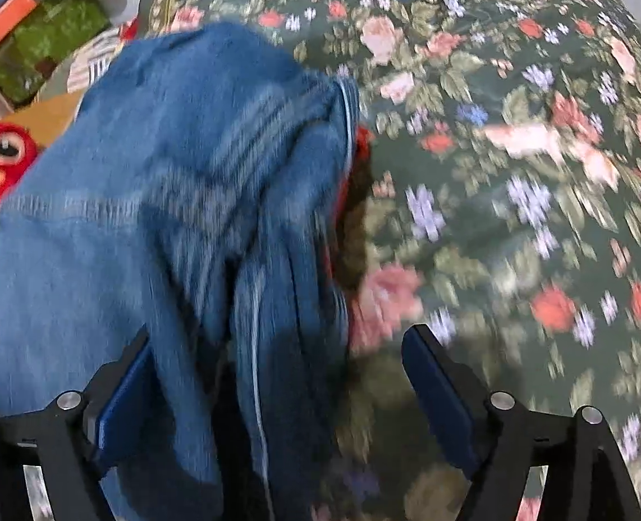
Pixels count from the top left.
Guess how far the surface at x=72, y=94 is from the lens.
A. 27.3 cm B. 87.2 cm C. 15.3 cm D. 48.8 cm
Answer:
D.
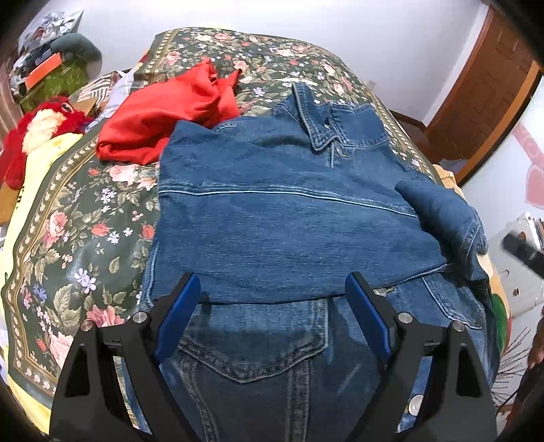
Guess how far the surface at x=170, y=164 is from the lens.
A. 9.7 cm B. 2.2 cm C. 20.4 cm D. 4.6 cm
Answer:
C.
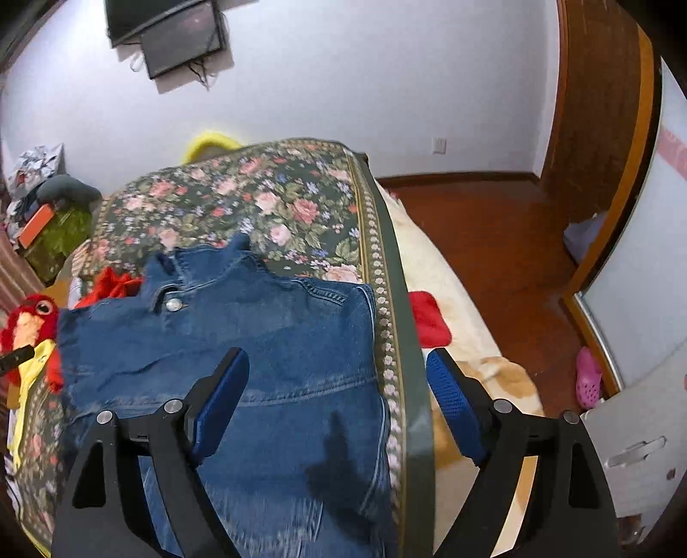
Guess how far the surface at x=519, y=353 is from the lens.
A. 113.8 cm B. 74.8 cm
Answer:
B.
